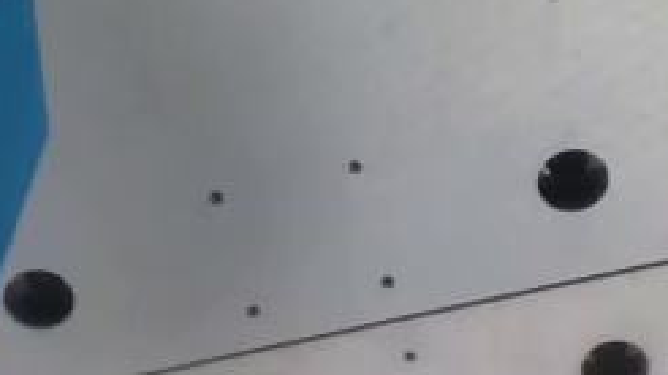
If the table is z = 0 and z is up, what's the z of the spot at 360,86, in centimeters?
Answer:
Its height is 0.0 centimeters.
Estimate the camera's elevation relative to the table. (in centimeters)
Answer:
The camera is at 34.6 centimeters.
